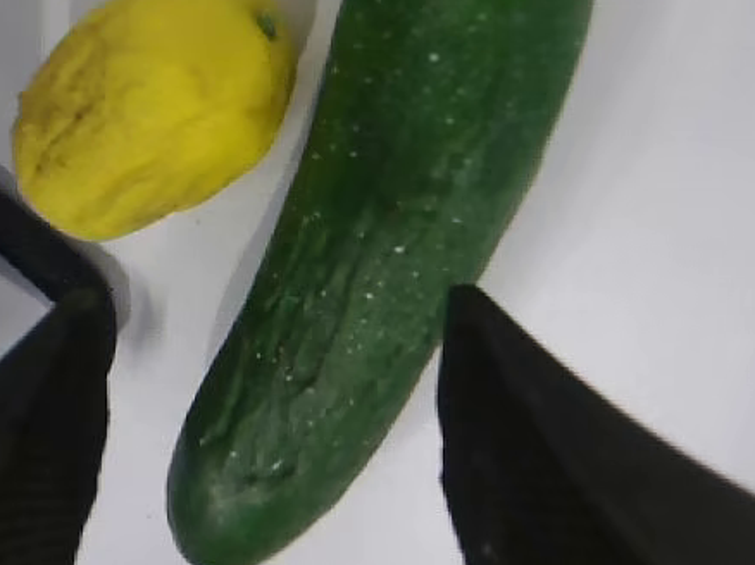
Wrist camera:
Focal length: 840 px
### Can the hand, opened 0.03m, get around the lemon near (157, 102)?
nope

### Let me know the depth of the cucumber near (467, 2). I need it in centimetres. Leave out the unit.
16.3

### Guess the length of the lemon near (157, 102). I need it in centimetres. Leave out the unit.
8.1

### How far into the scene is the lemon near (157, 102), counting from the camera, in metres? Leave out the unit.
0.195

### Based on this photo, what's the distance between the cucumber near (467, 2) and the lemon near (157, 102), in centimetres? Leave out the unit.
7.4

